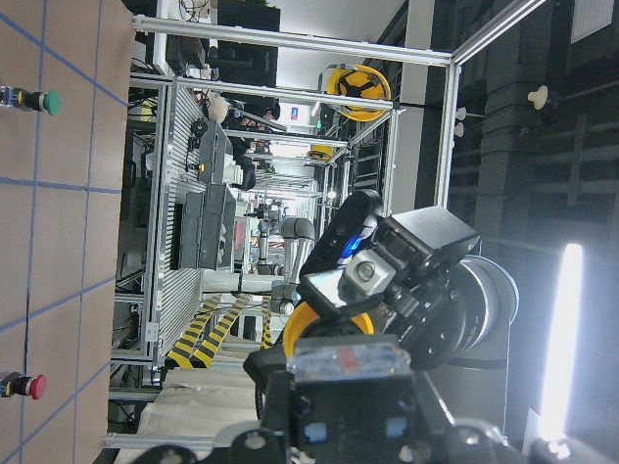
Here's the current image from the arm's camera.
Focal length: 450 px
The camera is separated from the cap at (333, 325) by 7 in.
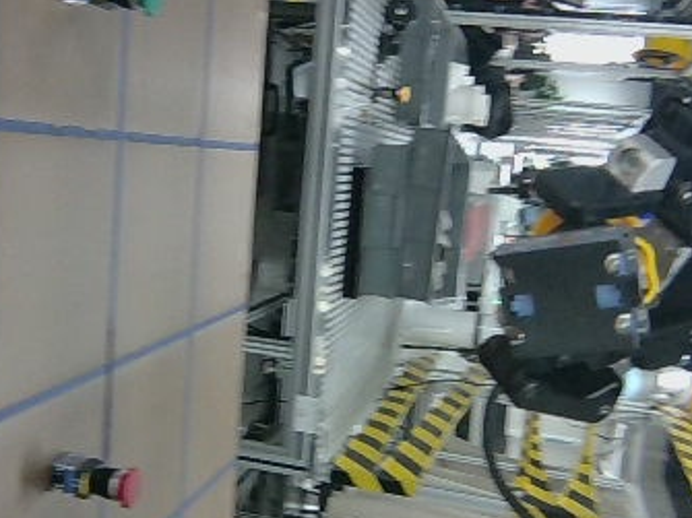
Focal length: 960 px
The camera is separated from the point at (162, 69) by 41 in.
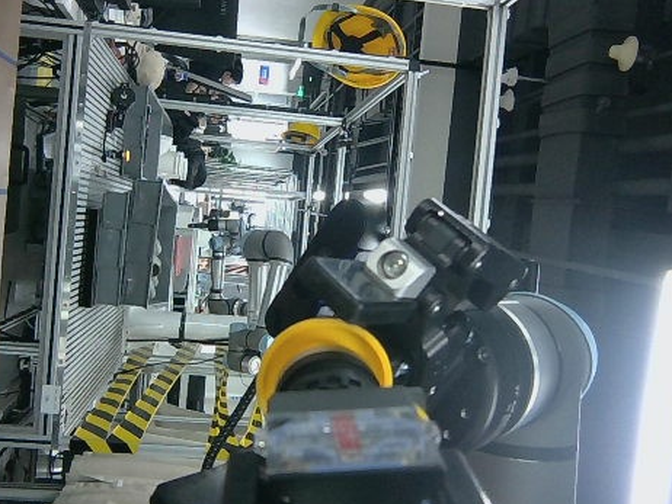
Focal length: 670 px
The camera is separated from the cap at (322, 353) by 7 in.
